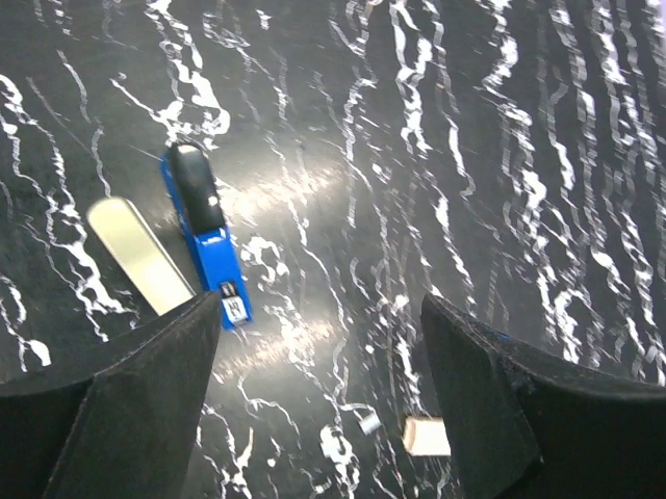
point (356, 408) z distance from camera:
394 mm
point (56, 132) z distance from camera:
301 mm
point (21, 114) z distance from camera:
293 mm
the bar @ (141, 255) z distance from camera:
281 mm
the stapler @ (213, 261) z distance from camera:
299 mm
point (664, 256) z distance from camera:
533 mm
